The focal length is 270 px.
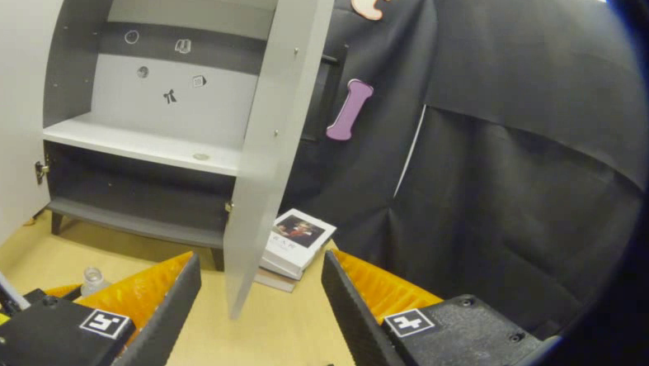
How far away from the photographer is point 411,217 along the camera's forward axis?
1.200 metres

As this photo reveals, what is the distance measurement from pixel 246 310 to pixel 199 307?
11.5 centimetres

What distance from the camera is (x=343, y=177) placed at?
1203 mm

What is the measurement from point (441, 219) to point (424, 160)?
0.306 m

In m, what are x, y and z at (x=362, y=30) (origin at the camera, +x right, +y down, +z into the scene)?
(0.202, -0.697, 0.935)

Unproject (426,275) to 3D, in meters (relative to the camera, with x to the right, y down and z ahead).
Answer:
(0.481, 0.468, 1.063)

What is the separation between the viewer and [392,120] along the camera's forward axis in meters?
1.136

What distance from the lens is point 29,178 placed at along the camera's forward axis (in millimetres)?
281

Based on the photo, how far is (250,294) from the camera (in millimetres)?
611

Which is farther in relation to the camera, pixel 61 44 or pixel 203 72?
pixel 203 72

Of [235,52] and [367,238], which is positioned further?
[367,238]

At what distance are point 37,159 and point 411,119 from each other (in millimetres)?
1346

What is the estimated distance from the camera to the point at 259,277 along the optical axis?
0.671 metres

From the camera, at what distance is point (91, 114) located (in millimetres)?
510

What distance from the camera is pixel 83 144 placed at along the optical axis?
35.8 cm

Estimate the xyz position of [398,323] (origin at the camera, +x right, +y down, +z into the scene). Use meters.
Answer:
(0.031, 0.057, 0.081)

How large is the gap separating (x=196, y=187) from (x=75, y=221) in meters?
0.432

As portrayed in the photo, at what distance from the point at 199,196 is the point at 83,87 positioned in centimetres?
50.5

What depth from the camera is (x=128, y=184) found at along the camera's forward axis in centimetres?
62.1

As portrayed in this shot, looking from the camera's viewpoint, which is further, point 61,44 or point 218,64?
point 218,64

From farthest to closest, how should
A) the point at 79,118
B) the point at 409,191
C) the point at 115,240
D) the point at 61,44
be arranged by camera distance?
the point at 409,191 > the point at 115,240 > the point at 79,118 > the point at 61,44

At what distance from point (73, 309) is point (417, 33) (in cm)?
135.9

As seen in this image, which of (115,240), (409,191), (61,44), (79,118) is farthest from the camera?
(409,191)
